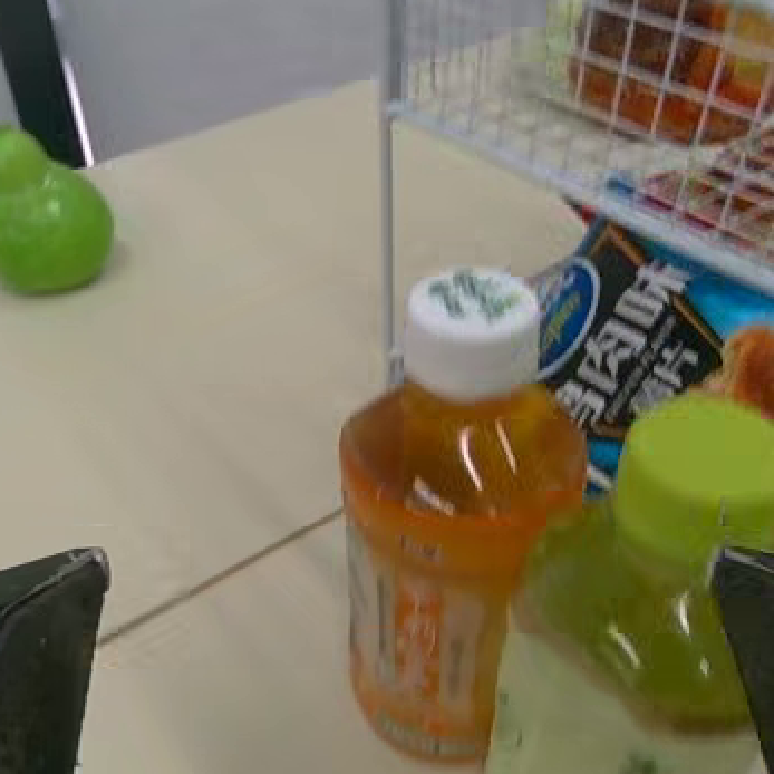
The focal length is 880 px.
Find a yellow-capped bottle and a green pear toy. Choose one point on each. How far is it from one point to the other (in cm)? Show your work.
Yellow-capped bottle: pixel (623, 737), depth ≈ 18.6 cm
Green pear toy: pixel (43, 217), depth ≈ 46.2 cm
Offset across the image ≈ 29.2 cm
Depth offset = 46.2 − 18.6 = 27.6 cm
Straight-line distance = √(offset across the image² + depth offset²) = √(29.2² + 27.6²) = 40.2 cm
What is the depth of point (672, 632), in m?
0.174
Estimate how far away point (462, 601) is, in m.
0.228
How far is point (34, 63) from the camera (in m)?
0.710
